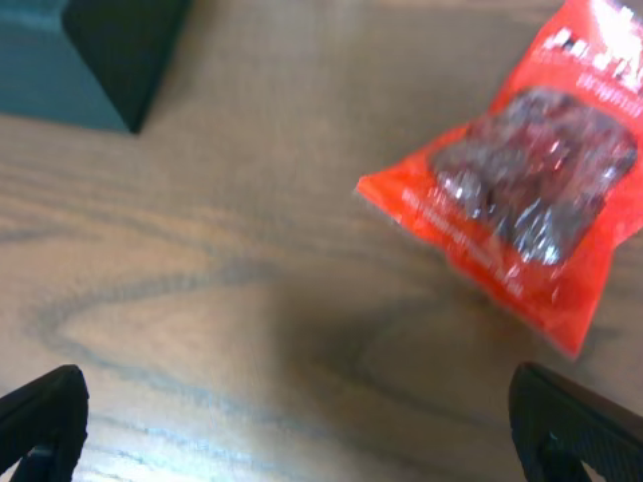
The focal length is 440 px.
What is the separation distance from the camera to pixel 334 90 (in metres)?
0.244

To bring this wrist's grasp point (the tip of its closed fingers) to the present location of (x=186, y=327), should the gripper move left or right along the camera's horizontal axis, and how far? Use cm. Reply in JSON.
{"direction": "left", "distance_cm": 5.5}

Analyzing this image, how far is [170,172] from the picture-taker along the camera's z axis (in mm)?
223

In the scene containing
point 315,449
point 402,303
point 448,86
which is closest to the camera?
point 315,449

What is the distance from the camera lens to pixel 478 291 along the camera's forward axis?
0.205 metres

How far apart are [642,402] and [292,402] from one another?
0.478ft

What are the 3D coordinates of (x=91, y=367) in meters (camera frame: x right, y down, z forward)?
(-0.103, 0.057, 0.188)

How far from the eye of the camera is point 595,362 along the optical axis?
0.639ft

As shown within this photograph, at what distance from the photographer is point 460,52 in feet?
0.834

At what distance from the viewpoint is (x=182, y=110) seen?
237mm

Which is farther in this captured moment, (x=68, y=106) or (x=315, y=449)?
(x=68, y=106)

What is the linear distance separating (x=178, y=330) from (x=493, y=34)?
0.240m

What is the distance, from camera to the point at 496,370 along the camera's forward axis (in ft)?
0.633

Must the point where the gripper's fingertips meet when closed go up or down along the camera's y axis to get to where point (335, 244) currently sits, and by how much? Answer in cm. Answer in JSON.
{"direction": "up", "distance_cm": 3.3}

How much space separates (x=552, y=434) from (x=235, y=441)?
0.135m

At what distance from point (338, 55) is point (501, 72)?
0.092m

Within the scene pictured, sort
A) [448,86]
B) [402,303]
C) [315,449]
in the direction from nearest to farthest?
[315,449]
[402,303]
[448,86]

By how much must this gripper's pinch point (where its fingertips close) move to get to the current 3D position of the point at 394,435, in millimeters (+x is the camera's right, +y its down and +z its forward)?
(37, 46, 88)

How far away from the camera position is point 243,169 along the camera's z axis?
0.225 metres

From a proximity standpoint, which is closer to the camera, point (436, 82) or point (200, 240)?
point (200, 240)

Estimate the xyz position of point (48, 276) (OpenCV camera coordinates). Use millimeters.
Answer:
(-133, 17, 202)

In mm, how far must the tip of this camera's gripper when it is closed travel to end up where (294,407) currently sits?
98

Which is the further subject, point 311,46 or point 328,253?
point 311,46

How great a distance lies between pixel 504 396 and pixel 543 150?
10.8cm

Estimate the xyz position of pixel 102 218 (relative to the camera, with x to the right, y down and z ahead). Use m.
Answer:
(-0.111, -0.011, 0.213)

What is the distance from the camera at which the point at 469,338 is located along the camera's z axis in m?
0.197

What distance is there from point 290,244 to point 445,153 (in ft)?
0.274
